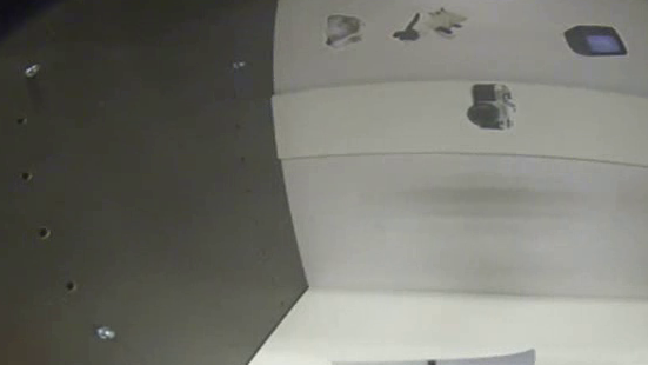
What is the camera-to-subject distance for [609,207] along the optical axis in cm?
24.2

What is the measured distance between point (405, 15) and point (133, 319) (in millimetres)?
292

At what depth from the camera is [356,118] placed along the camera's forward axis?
30.6 centimetres

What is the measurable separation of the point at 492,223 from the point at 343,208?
0.410 ft

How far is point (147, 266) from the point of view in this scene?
0.204m

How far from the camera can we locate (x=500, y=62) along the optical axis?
0.253 m

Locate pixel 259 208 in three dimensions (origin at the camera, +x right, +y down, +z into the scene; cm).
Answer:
(-5.3, 2.2, 31.3)

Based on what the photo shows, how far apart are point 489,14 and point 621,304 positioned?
29.9cm

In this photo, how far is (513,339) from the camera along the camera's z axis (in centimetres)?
23.1

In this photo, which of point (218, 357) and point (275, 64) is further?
point (275, 64)

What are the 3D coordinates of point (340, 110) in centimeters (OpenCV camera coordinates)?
(1.0, -6.7, 30.9)

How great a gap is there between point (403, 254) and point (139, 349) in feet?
0.754

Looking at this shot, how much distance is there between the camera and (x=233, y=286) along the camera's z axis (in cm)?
27.2

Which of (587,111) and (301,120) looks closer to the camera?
(587,111)

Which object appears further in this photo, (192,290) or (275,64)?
(275,64)

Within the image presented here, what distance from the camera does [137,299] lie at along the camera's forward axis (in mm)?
192

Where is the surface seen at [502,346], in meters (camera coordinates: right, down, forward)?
(0.125, 0.130, 0.226)

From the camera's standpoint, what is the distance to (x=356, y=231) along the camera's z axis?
334 mm

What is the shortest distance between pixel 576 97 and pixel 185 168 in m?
0.273

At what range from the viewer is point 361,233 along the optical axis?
333 mm

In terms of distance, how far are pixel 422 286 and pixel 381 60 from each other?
0.226 metres
